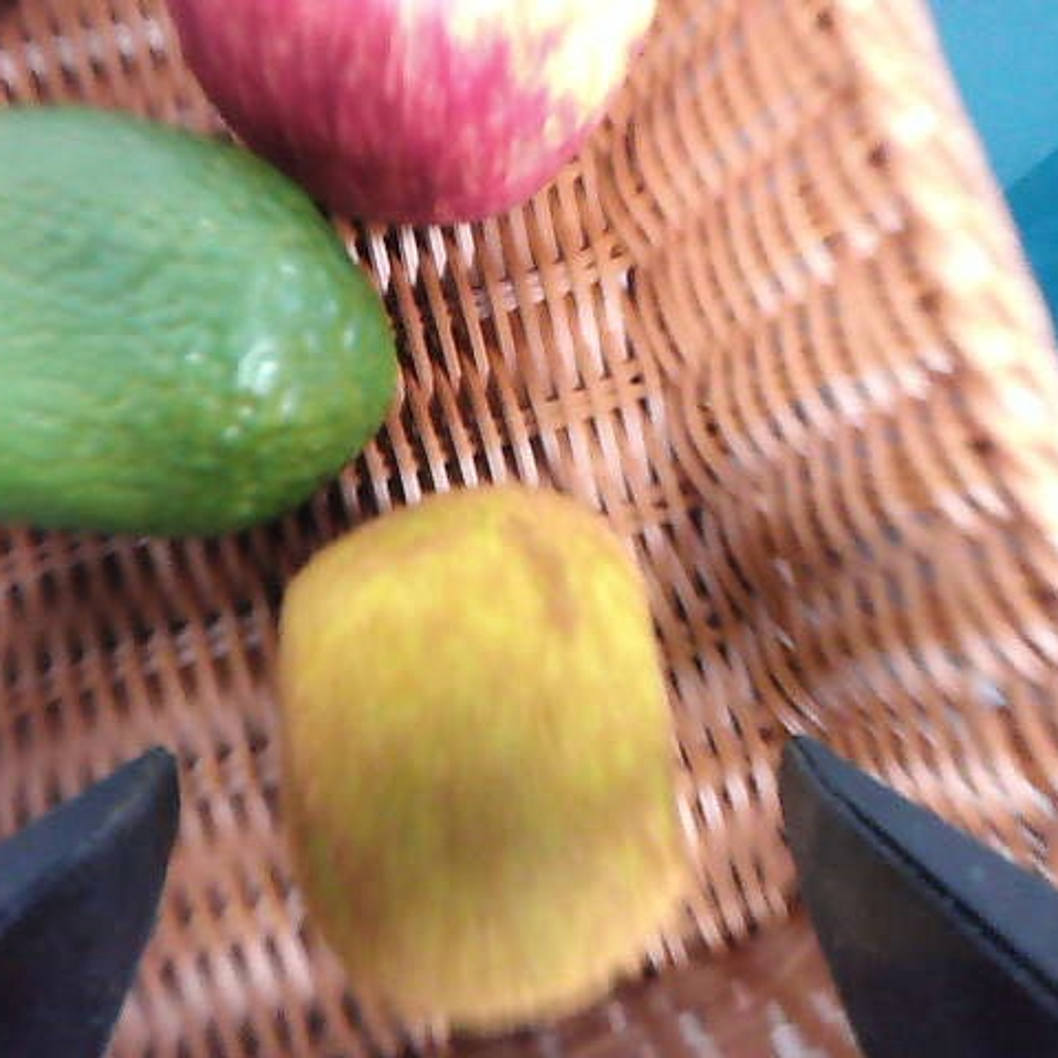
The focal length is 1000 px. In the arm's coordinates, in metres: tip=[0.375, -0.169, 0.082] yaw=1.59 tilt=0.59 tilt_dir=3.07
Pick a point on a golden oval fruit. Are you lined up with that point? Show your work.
Golden oval fruit: at (479, 761)
Where the gripper would land: (492, 771)
Offset right in the picture ~ -0.001 m
Offset up in the picture ~ 0.001 m
Picture right, in the arm's axes = (cos(yaw), sin(yaw)) = (cos(1.59), sin(1.59)) = (-0.019, 1.000)
Picture up, in the arm's axes = (-sin(yaw), cos(yaw)) = (-1.000, -0.019)
Move = offset right * picture right + offset up * picture up = -0.001 * (-0.019, 1.000) + 0.001 * (-1.000, -0.019) = (-0.001, -0.001) m
New position = tip + move = (0.375, -0.169) + (-0.001, -0.001) = (0.374, -0.170) m
Length of the move = sqrt((-0.001)**2 + (-0.001)**2) = 0.001 m
Lined up (within 0.02 m)? 0.001 < 0.02, so yes
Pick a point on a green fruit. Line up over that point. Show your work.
Green fruit: at (82, 320)
Where the gripper would land: (492, 771)
Offset right in the picture ~ -0.050 m
Offset up in the picture ~ 0.054 m
Picture right, in the arm's axes = (cos(yaw), sin(yaw)) = (cos(1.59), sin(1.59)) = (-0.019, 1.000)
Picture up, in the arm's axes = (-sin(yaw), cos(yaw)) = (-1.000, -0.019)
Move = offset right * picture right + offset up * picture up = -0.050 * (-0.019, 1.000) + 0.054 * (-1.000, -0.019) = (-0.053, -0.051) m
New position = tip + move = (0.375, -0.169) + (-0.053, -0.051) = (0.322, -0.220) m
Length of the move = sqrt((-0.053)**2 + (-0.051)**2) = 0.074 m
Already lined up (within 0.02 m)? 0.074 >= 0.02, so no
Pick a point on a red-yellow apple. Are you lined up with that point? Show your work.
Red-yellow apple: at (404, 91)
Where the gripper would land: (492, 771)
Offset right in the picture ~ -0.011 m
Offset up in the picture ~ 0.084 m
Picture right, in the arm's axes = (cos(yaw), sin(yaw)) = (cos(1.59), sin(1.59)) = (-0.019, 1.000)
Picture up, in the arm's axes = (-sin(yaw), cos(yaw)) = (-1.000, -0.019)
Move = offset right * picture right + offset up * picture up = -0.011 * (-0.019, 1.000) + 0.084 * (-1.000, -0.019) = (-0.084, -0.013) m
New position = tip + move = (0.375, -0.169) + (-0.084, -0.013) = (0.291, -0.182) m
Length of the move = sqrt((-0.084)**2 + (-0.013)**2) = 0.085 m
Lined up (within 0.02 m)? 0.085 >= 0.02, so no
